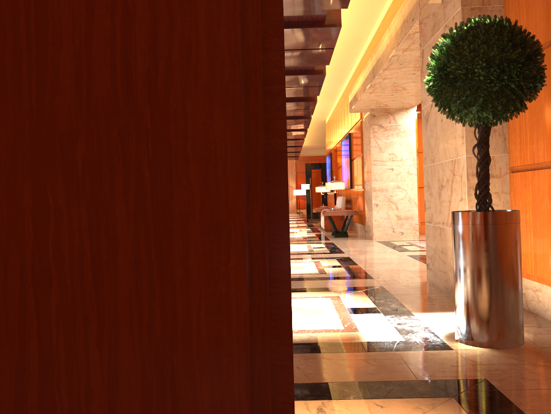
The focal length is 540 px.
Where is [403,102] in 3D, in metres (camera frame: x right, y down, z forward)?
(2.50, -2.05, 10.59)

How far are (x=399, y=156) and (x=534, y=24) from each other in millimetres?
7546

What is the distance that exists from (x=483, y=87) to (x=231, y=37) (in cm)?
282

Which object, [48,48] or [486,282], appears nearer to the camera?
[48,48]

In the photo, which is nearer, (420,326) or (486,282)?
(486,282)

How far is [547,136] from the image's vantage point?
3.64 meters

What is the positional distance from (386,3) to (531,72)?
21.8ft

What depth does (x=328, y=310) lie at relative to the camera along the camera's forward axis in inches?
170

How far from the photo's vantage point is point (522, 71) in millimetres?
2992

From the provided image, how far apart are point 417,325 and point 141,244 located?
11.3ft

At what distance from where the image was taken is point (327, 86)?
15.9 m

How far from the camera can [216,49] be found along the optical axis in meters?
0.56

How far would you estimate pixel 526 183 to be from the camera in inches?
156

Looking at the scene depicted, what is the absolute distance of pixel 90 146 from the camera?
57 cm

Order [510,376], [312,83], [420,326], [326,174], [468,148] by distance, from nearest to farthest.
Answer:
[510,376] → [420,326] → [468,148] → [312,83] → [326,174]

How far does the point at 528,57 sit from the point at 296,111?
11.9 m

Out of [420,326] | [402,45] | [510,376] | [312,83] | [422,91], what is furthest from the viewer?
[312,83]

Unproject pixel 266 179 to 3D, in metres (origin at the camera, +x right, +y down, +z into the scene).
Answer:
(-0.01, -0.03, 0.60)

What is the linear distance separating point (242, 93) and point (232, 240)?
0.51 feet

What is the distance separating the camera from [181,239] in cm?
57

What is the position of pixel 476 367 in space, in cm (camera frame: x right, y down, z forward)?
(103, 82, 280)

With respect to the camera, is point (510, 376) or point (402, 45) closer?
point (510, 376)

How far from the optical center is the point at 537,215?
3819 mm
